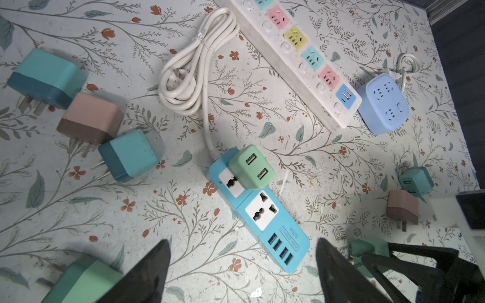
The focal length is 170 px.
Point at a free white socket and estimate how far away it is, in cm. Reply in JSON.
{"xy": [261, 209], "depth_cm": 21.6}
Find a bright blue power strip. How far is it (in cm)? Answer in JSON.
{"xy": [296, 248], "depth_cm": 21.4}
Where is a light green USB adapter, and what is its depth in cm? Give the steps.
Pixel: (250, 168)
Edge pixels: (238, 152), (265, 187)
Size in the image = √((265 - 238)² + (187 - 152)²) = 44 px
Real size ≈ 4.2 cm
Depth = focal length · real size / size in the image = 170 · 4.2 / 44 = 16.2 cm
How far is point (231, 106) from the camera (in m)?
0.258
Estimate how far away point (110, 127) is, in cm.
18.7
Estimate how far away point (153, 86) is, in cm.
23.0
